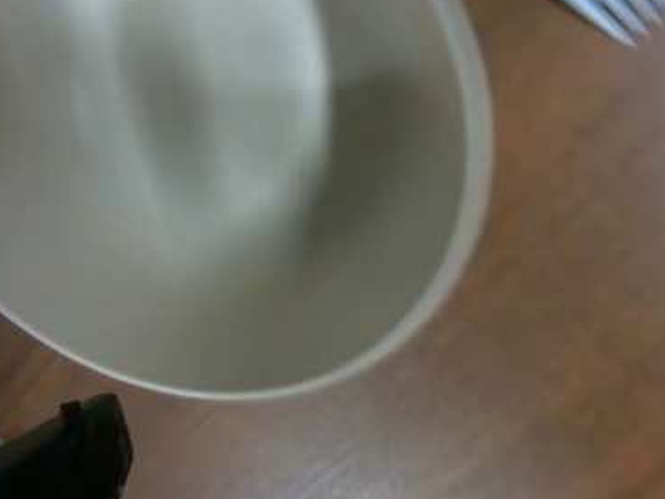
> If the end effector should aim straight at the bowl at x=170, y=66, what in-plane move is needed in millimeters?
left 89 millimetres, up 30 millimetres
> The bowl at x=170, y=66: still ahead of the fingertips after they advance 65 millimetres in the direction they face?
yes
